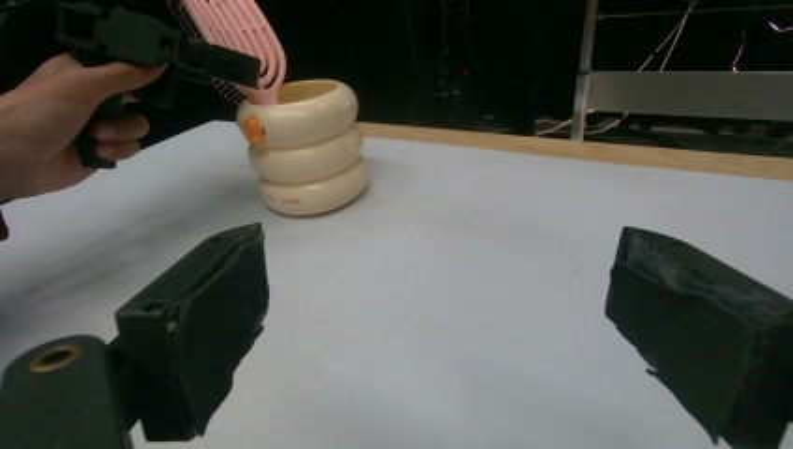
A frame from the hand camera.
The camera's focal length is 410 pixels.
The cream holder: how wide, in millimetres? No need to be exact. Reply in plain English.
Answer: About 95 millimeters across.
What's the straight distance from the cream holder at 302,131 over to the pink plastic hairbrush at 227,23, in millimetres? No need to be exact. Reply in plain English.
Answer: It comes to 113 millimeters.
